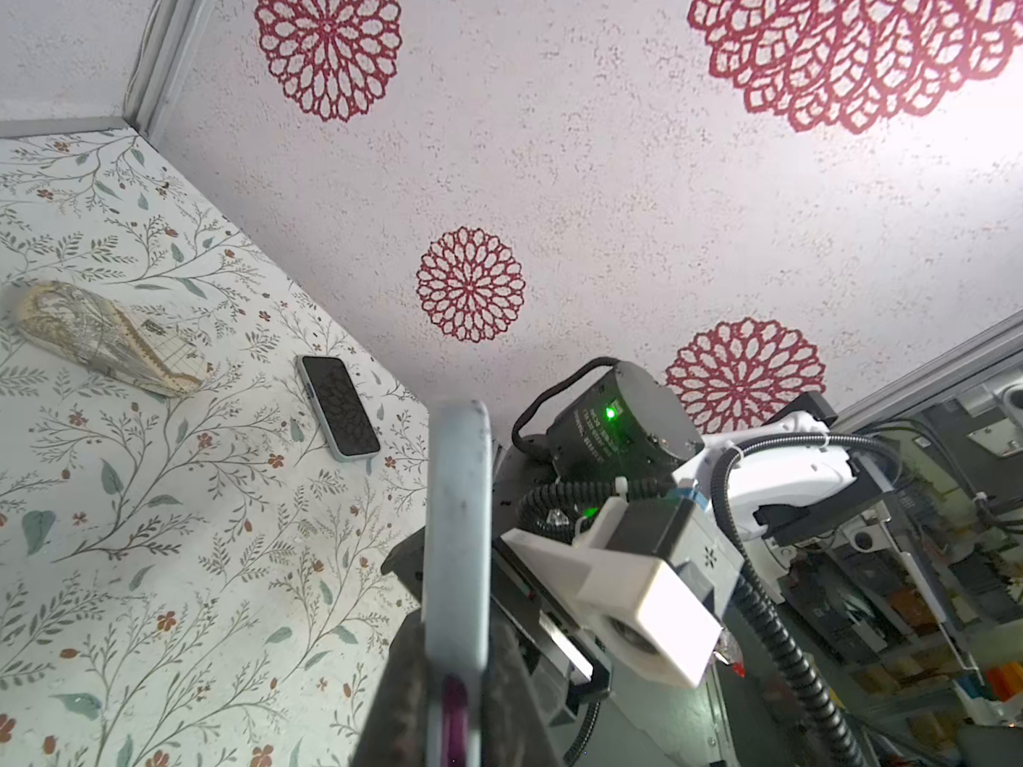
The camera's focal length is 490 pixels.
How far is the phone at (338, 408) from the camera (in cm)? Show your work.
Physical size ≈ 14.3 cm
Endpoints: (316, 356), (360, 459)
Size in the image = √((360 − 316)² + (459 − 356)²) = 112 px
Depth = focal length × physical size ÷ size in the image = 490 × 14.3 ÷ 112 = 62.6 cm
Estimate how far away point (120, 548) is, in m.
0.383
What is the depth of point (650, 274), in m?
0.674
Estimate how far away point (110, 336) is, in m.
0.444
